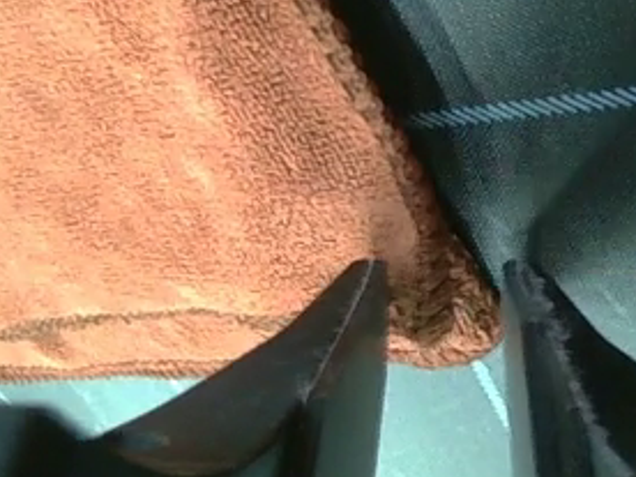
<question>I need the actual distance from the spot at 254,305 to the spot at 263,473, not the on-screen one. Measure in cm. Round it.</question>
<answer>11cm.</answer>
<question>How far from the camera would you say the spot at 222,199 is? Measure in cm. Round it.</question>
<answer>16cm.</answer>
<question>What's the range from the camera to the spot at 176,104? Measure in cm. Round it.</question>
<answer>15cm.</answer>
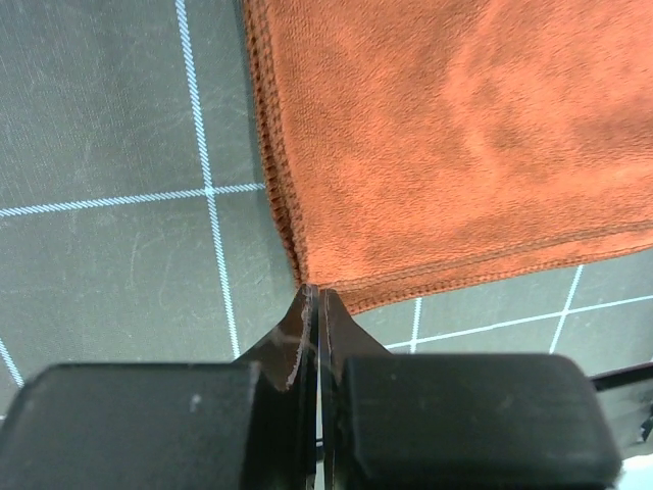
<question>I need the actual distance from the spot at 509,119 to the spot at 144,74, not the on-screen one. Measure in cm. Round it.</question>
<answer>16cm.</answer>
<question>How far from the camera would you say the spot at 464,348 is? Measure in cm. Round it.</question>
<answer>26cm.</answer>
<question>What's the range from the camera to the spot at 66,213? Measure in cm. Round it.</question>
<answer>16cm.</answer>
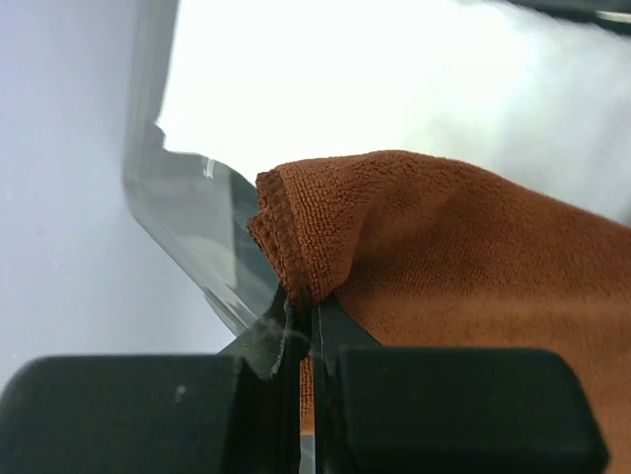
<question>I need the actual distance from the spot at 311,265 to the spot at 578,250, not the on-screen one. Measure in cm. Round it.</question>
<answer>11cm.</answer>
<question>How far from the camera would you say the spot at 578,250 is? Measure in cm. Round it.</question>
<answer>15cm.</answer>
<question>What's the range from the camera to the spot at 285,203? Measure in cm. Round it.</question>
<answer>12cm.</answer>
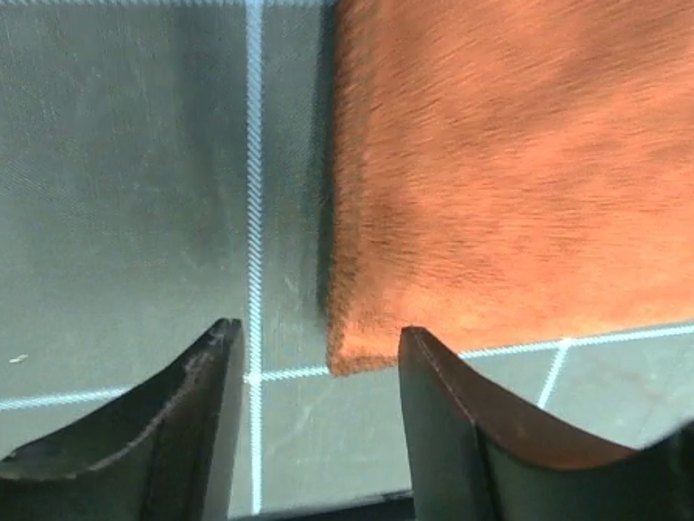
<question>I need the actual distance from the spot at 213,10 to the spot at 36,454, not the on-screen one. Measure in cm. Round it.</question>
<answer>9cm.</answer>
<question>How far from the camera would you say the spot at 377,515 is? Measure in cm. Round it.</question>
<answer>24cm.</answer>
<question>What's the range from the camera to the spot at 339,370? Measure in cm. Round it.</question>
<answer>19cm.</answer>
